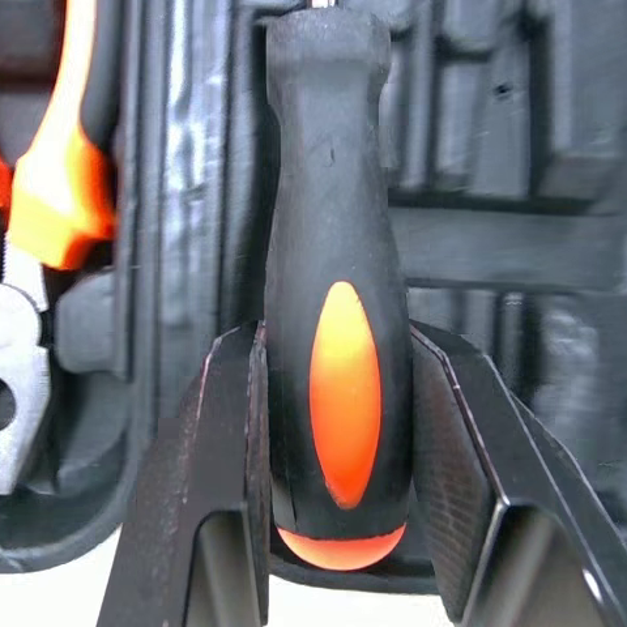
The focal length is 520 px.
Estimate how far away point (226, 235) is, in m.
0.102
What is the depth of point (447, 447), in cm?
6.6
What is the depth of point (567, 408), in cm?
11.7
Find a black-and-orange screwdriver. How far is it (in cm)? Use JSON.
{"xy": [331, 261], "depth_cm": 7.9}
